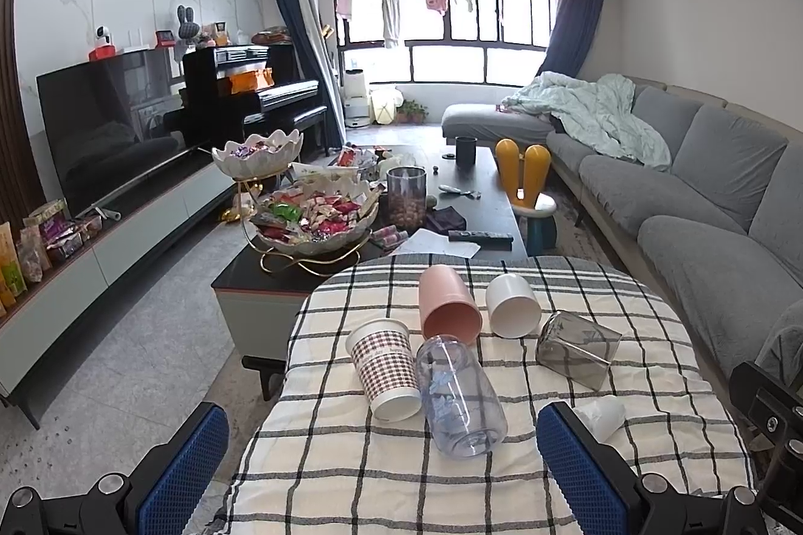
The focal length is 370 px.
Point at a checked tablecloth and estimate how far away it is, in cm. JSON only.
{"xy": [386, 525], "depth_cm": 28.1}
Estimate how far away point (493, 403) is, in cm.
33.1
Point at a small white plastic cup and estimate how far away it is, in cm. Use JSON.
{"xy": [599, 414], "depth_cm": 30.4}
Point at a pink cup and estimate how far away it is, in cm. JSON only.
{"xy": [447, 303], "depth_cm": 41.7}
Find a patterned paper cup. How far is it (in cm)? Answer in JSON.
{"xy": [384, 369], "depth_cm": 36.2}
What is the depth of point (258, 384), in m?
1.05
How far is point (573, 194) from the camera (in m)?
1.95
